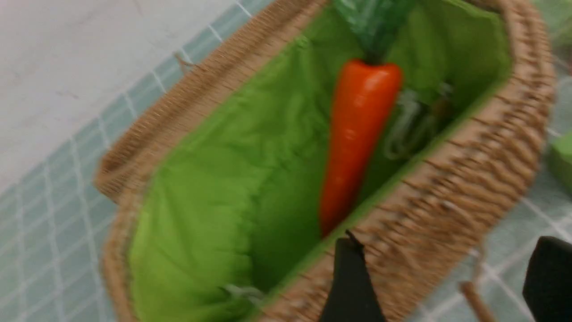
Query: How far does the point at (325, 194) lie from the point of view of this shot?
Result: 0.305 m
Query: distance from camera to the point at (141, 230)?
Result: 0.262 m
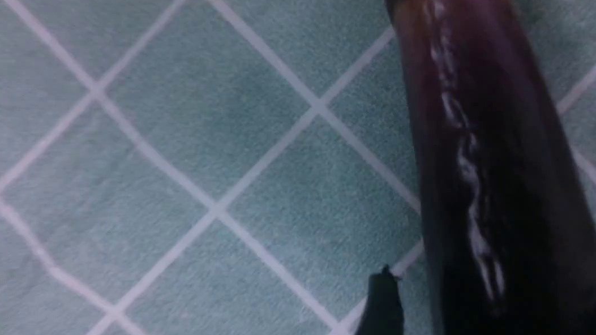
Query: How far does the point at (258, 258) lie from the point of view of this shot?
Result: 0.151 m
Query: distance from camera to the point at (141, 119)?
Result: 0.156 m
